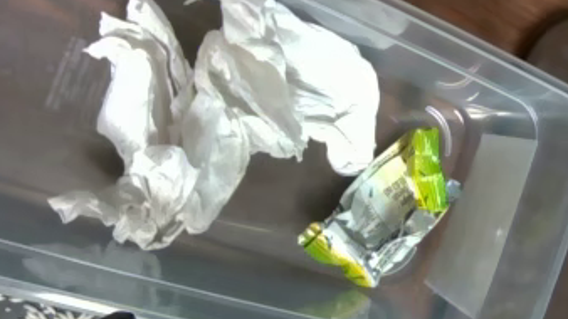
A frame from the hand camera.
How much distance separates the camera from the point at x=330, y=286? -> About 29.2 cm from the camera.
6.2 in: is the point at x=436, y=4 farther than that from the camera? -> yes
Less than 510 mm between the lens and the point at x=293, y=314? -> yes
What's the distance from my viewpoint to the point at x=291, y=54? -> I'd say 24.2 cm.
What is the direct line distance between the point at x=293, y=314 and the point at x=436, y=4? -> It comes to 18.2 cm.
